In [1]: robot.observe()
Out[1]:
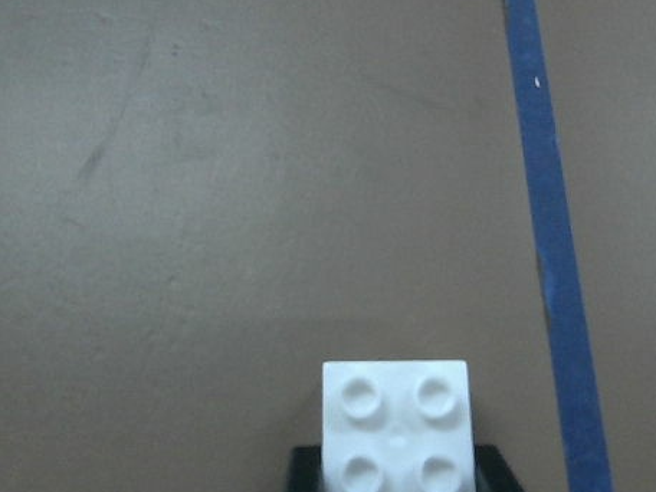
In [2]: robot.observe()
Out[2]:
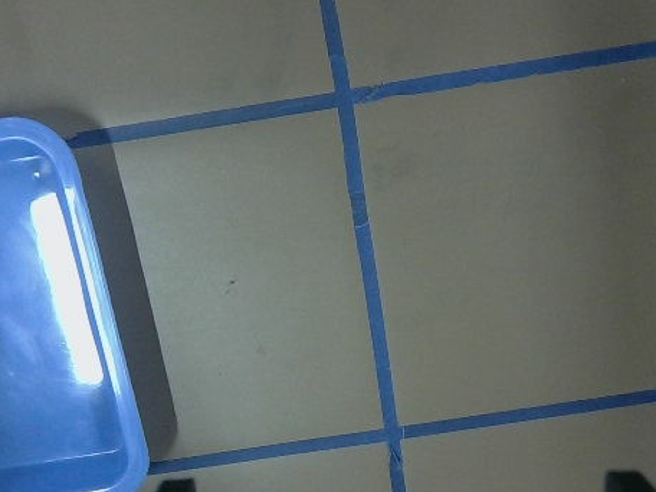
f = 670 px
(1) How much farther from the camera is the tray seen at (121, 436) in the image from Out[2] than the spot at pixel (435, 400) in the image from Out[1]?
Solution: 34.1 centimetres.
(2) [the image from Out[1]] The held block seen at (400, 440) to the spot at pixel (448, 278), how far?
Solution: 4.7 centimetres.
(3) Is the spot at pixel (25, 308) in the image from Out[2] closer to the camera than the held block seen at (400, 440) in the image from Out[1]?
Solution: No.
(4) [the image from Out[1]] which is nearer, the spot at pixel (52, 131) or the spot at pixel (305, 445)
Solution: The spot at pixel (305, 445).
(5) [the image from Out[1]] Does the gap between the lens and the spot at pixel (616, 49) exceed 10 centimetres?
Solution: Yes.
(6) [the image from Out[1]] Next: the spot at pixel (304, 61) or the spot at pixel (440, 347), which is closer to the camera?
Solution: The spot at pixel (440, 347).
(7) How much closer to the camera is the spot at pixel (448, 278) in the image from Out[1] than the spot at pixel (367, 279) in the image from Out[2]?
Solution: 28.8 centimetres.
